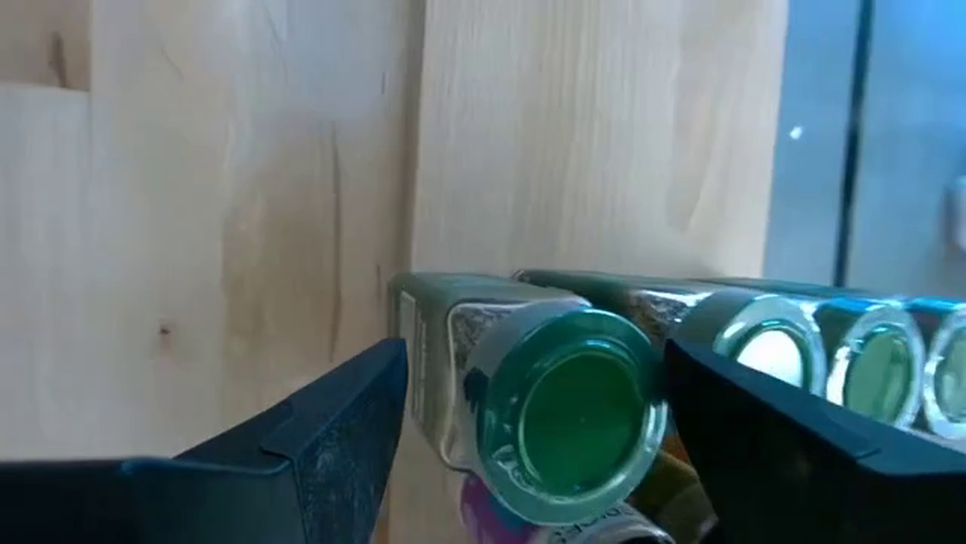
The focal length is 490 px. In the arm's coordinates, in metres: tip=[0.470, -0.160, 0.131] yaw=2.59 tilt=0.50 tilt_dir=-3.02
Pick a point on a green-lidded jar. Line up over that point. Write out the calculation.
Green-lidded jar: pixel (566, 401)
Going straight down, the gripper lands at: (539, 357)
Gap right in the picture: about -0.001 m
Gap up in the picture: about -0.006 m
Picture right, in the arm's axes = (cos(yaw), sin(yaw)) = (cos(2.59), sin(2.59)) = (-0.852, 0.524)
Picture up, in the arm's axes = (-sin(yaw), cos(yaw)) = (-0.524, -0.852)
Move = gap right * picture right + gap up * picture up = -0.001 * (-0.852, 0.524) + (-0.006) * (-0.524, -0.852) = (0.004, 0.005) m
New position = tip + move = (0.470, -0.160) + (0.004, 0.005) = (0.474, -0.155) m
Distance to move = sqrt(0.004^2 + 0.005^2) = 0.006 m
Lined up before the move (within 0.02 m)? 0.006 < 0.02, so yes
